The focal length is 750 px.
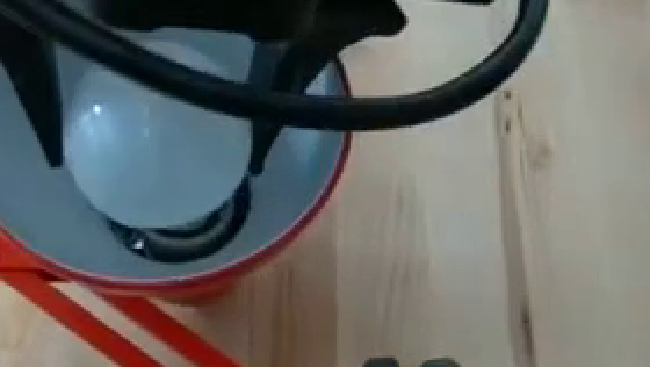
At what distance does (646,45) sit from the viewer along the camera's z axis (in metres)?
0.417

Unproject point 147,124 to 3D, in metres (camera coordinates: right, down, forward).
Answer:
(-0.053, -0.017, 0.230)

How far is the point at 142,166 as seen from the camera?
9.01 inches

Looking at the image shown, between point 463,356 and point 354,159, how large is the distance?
118mm

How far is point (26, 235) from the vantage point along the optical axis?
221 mm

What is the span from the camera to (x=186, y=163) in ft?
0.760

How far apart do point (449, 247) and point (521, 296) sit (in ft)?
0.133

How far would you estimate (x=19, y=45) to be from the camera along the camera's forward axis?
0.702 ft

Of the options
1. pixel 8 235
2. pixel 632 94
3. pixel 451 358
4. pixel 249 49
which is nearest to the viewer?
pixel 8 235

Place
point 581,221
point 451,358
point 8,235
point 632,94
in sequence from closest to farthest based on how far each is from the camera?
point 8,235 < point 451,358 < point 581,221 < point 632,94

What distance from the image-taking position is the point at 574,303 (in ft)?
1.097

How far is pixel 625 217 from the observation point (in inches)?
14.08

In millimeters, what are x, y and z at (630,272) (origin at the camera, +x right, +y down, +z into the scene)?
(141, 41, 341)

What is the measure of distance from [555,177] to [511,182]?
22 millimetres

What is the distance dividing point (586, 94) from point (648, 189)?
0.064 metres

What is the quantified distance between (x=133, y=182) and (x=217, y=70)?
0.050 m

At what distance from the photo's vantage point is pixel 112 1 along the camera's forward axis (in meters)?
0.149

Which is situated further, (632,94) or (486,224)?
(632,94)

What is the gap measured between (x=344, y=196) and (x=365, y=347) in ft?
0.265

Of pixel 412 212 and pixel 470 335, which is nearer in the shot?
pixel 470 335

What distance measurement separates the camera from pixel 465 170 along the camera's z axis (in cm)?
37.9

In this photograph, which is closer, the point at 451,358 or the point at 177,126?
the point at 177,126

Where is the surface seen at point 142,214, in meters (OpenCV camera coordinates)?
(-0.055, 0.010, 0.228)
